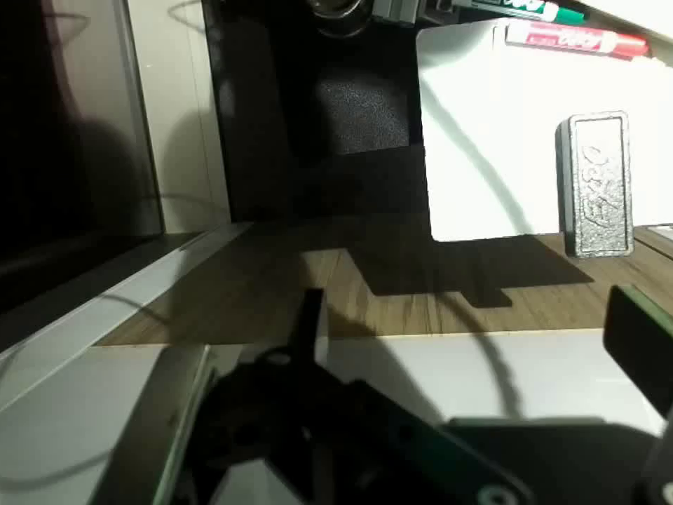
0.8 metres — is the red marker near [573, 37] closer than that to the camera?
Yes.
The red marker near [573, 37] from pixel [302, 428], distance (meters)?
0.458 metres.
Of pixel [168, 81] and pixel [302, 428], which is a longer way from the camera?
Pixel [168, 81].
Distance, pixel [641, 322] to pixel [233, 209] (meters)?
1.580 metres.
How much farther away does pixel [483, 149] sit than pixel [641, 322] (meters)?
0.347 metres.
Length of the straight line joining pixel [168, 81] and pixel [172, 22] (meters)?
0.163 metres.
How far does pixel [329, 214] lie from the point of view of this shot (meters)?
1.605 metres.
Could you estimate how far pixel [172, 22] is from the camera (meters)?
1.540 metres.
